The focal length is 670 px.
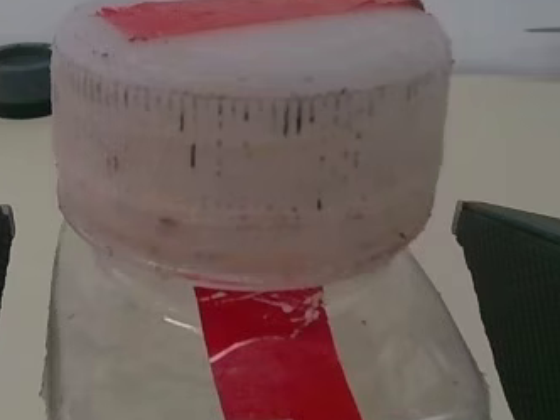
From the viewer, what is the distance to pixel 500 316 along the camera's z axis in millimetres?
96

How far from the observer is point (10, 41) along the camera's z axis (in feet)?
1.689

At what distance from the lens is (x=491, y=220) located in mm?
97

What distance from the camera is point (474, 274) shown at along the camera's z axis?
0.102 metres

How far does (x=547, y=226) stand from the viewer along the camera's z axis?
89mm

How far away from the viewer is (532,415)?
0.288ft
